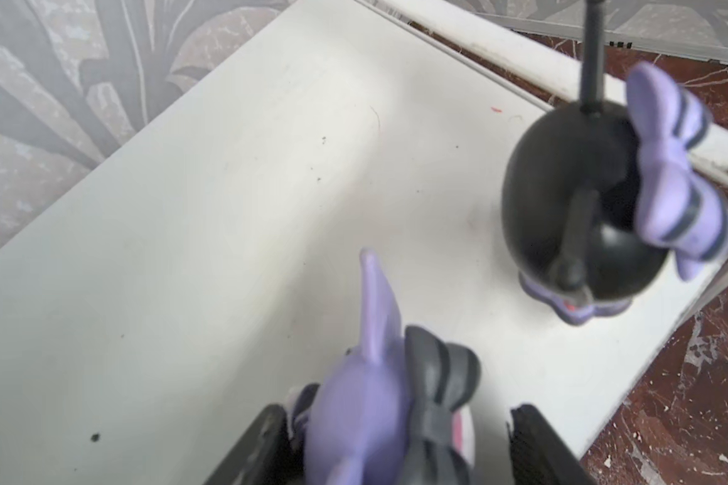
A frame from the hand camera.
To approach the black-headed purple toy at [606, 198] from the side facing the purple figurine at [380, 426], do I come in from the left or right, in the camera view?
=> Left.
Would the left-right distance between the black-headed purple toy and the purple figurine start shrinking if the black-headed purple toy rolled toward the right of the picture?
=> No.
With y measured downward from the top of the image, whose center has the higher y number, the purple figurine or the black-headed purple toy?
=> The purple figurine.
